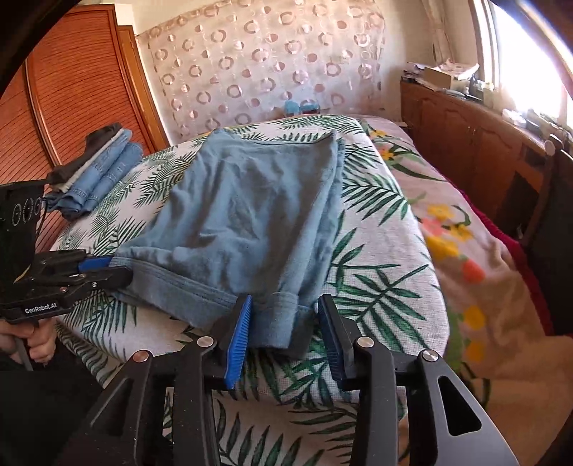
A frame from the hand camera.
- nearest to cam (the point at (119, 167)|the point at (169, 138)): The point at (119, 167)
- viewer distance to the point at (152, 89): 169 cm
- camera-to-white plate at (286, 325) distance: Not in view
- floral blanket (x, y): (466, 251)
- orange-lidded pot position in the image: Not visible
